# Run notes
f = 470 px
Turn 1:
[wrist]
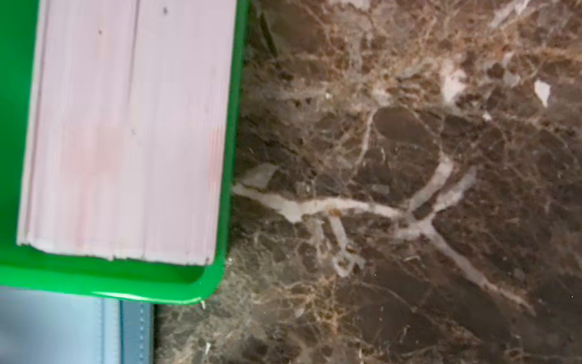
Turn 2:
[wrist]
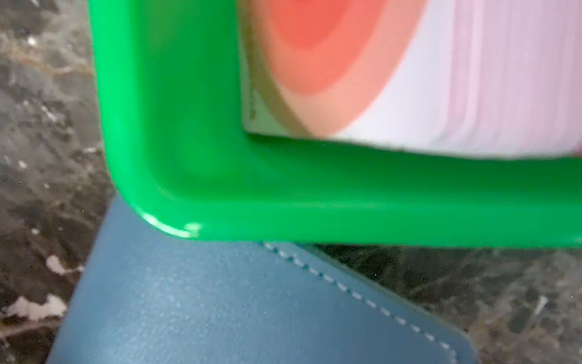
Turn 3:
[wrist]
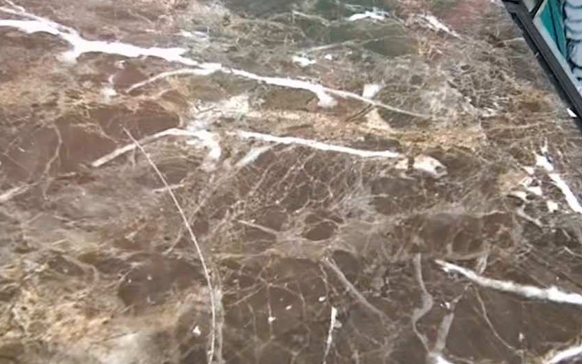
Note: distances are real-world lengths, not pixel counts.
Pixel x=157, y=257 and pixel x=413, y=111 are 0.163 m apart.
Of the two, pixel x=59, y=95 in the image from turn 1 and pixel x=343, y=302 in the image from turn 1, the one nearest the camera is pixel x=59, y=95 in the image from turn 1.
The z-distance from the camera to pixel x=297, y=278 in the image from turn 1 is 0.167 m.
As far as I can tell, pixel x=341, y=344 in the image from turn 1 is 0.162 m from the camera.
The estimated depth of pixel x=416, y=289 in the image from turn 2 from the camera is 0.099 m.
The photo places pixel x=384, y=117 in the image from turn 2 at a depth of 0.056 m.
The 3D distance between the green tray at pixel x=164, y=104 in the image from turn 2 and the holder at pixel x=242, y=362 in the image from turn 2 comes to 0.050 m.
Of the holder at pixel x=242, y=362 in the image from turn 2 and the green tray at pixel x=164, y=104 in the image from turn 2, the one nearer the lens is the green tray.
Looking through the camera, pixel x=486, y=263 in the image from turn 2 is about 0.097 m away.
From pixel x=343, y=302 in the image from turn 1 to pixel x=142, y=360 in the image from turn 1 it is 0.075 m.
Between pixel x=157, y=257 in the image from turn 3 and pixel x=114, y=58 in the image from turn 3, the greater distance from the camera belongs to pixel x=114, y=58 in the image from turn 3.
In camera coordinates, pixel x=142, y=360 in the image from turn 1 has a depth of 0.160 m.
